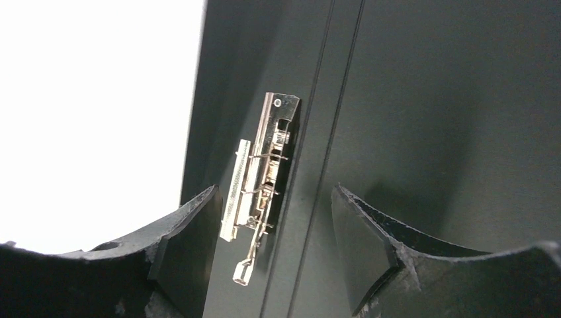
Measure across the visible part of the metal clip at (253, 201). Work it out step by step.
Physical size ≈ 13.3 cm
Edges: (237, 282), (276, 93)
Size in pixels = √((276 - 237)² + (282 - 93)²) = 193 px
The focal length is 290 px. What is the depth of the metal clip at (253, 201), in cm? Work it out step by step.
Distance = focal length × physical size / size in pixels = 290 × 13.3 / 193 = 20.0 cm
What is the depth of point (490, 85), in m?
0.149
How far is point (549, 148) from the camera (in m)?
0.138
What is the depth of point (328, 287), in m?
0.182
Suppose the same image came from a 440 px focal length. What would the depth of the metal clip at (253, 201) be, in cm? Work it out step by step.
Distance = focal length × physical size / size in pixels = 440 × 13.3 / 193 = 30.3 cm
